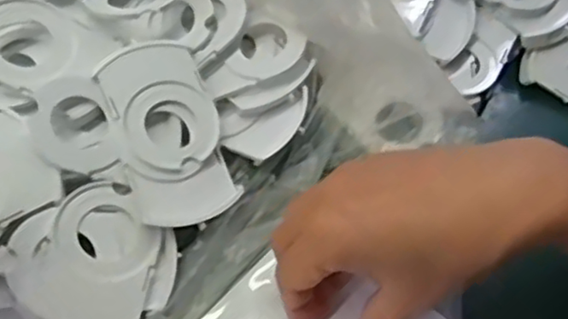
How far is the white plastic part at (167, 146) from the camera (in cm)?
36.3
